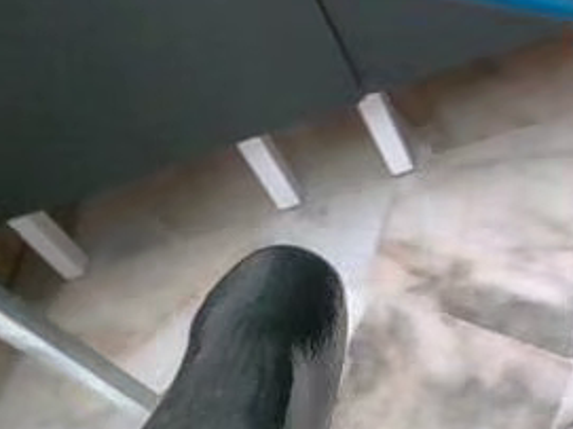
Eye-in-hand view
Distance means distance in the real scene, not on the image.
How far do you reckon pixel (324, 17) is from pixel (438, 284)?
36.3 centimeters
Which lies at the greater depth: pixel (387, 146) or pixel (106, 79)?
pixel (387, 146)
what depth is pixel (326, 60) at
104.3 centimeters
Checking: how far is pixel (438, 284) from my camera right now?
109.5 centimeters
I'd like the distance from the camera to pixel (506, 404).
93.5 centimeters
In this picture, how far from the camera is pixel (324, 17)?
100.3 centimeters
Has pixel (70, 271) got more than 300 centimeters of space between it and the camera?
no
